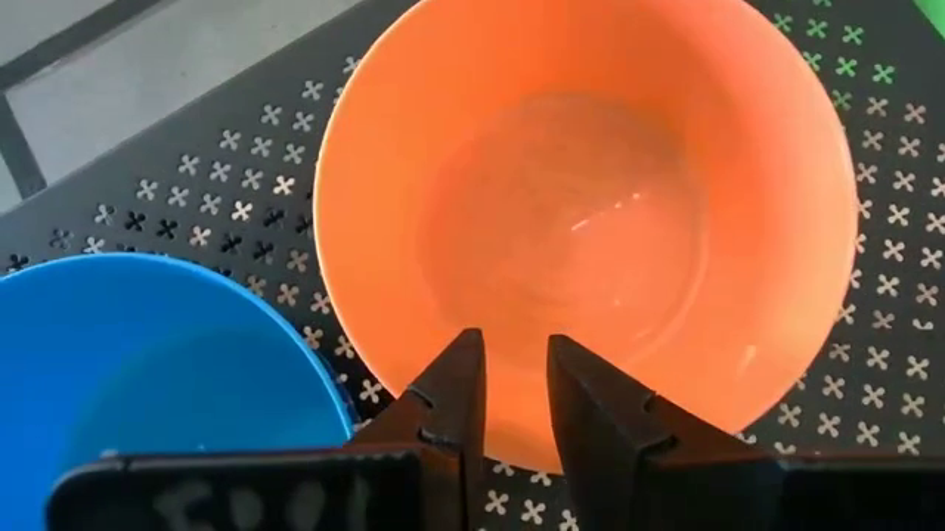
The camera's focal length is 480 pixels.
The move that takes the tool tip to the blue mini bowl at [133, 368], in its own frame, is 12 centimeters left, 2 centimeters down and 3 centimeters forward.
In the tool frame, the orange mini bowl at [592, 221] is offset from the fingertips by 2 centimeters right, 2 centimeters up and 4 centimeters forward.
